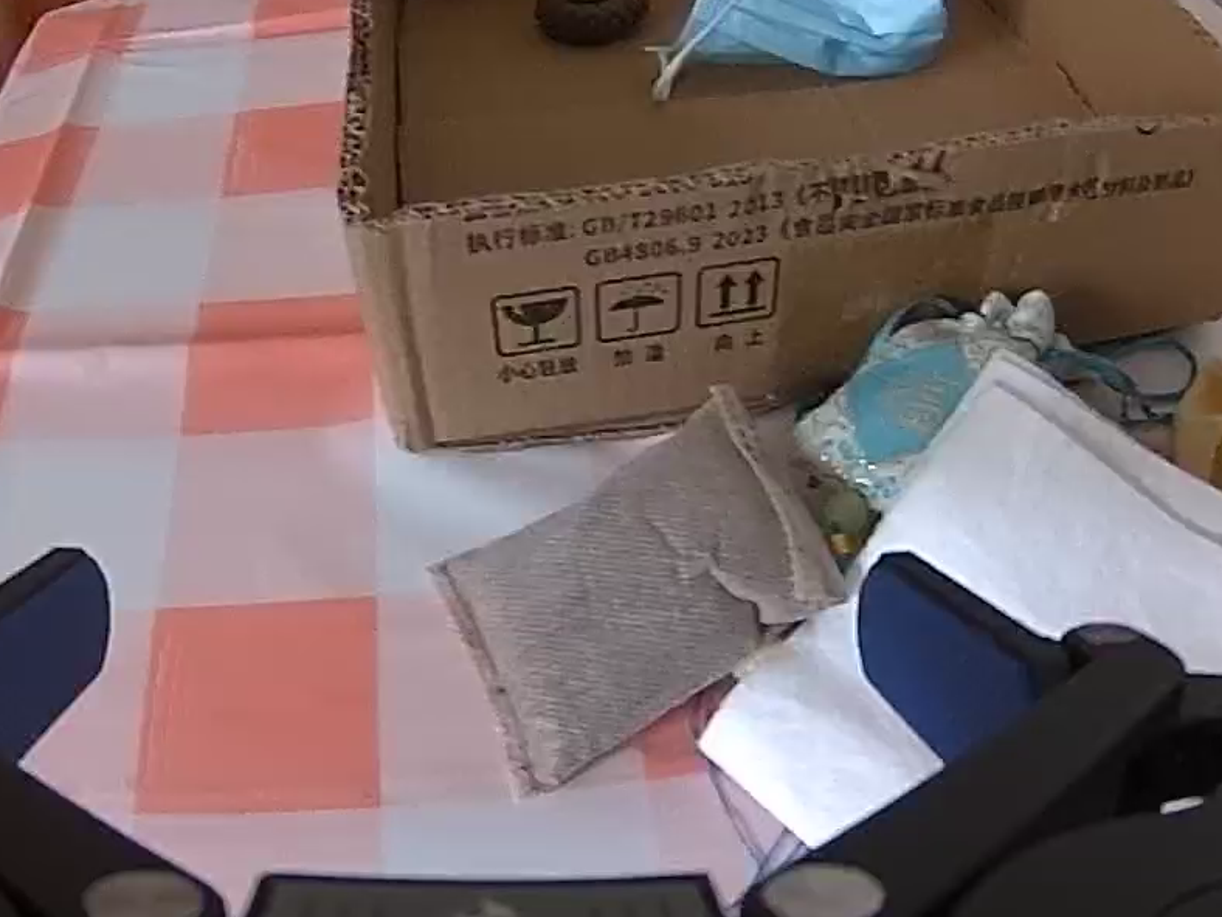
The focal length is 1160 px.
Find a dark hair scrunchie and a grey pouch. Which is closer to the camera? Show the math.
Dark hair scrunchie: pixel (591, 6), depth ≈ 43.0 cm
Grey pouch: pixel (638, 581), depth ≈ 24.0 cm
Depths: 24.0 < 43.0
Closer: grey pouch
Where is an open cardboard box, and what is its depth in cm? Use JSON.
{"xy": [808, 239], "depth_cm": 26.6}
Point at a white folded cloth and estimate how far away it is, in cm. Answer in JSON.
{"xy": [1072, 550], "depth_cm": 20.3}
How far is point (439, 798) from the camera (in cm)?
23.1
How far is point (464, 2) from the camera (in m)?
0.474
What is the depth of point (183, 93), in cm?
45.7
